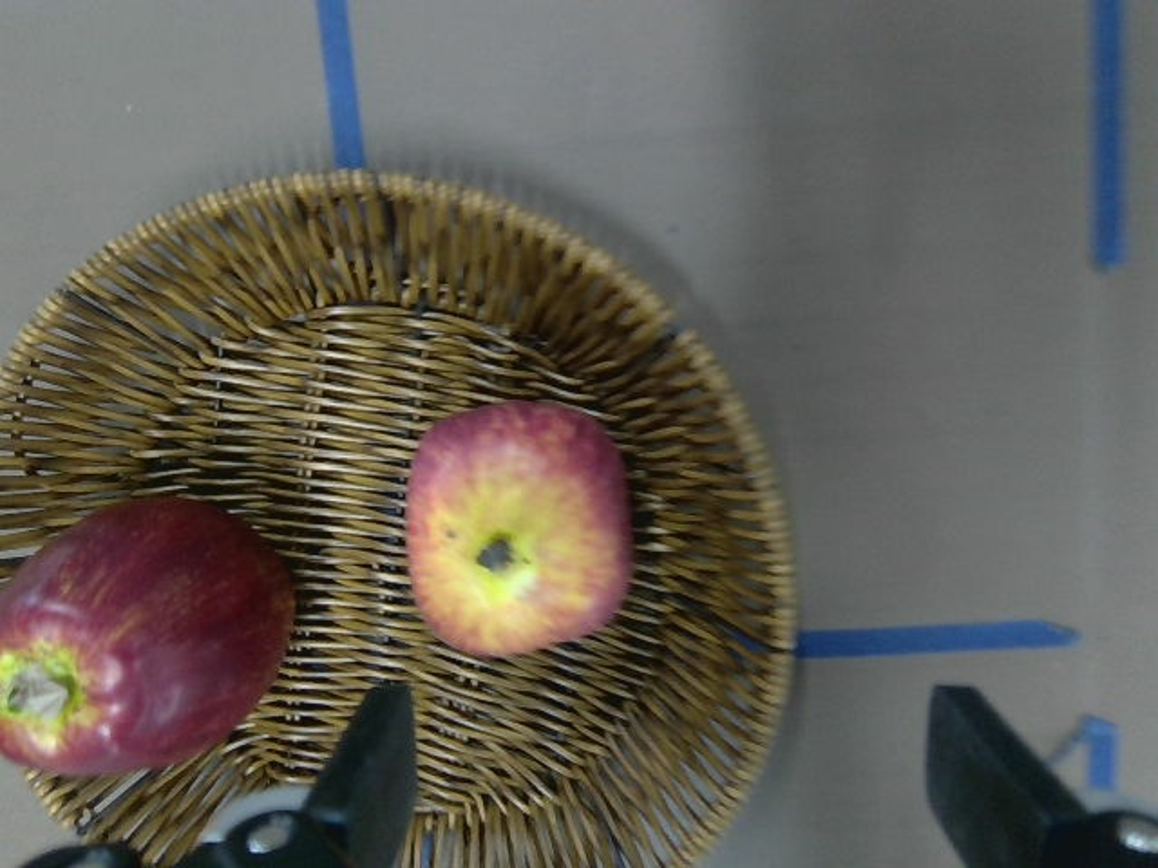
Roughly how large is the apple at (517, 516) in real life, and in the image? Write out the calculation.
True size ~ 7.2 cm
Edge pixels: (508, 401), (529, 652)
Apparent size = sqrt((529 - 508)**2 + (652 - 401)**2) = 252 px
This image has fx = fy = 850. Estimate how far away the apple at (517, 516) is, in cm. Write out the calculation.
Distance from the camera = focal length * true size / apparent size = 850 * 7.2 / 252 = 24.3 cm
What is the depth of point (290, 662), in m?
0.299
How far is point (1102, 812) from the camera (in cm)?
10.1
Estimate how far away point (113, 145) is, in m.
0.277
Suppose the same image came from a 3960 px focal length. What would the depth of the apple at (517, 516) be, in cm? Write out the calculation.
Distance from the camera = focal length * true size / apparent size = 3960 * 7.2 / 252 = 113.1 cm
